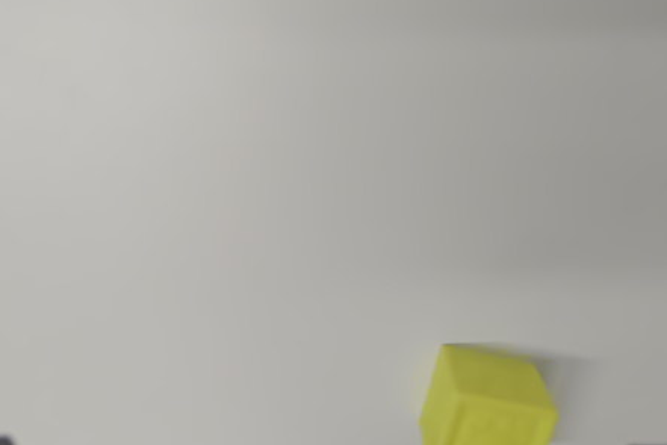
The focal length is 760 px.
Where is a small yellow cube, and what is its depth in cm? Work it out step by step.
Pixel: (489, 418)
Endpoints: (425, 406), (550, 434)
Size in pixels = √((550 - 425)² + (434 - 406)²) = 128 px
True size ≈ 7.0 cm
Depth = focal length × true size / size in pixels = 760 × 7.0 / 128 = 41.6 cm
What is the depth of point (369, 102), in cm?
38.9
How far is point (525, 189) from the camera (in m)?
0.404
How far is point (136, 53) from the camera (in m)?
0.382
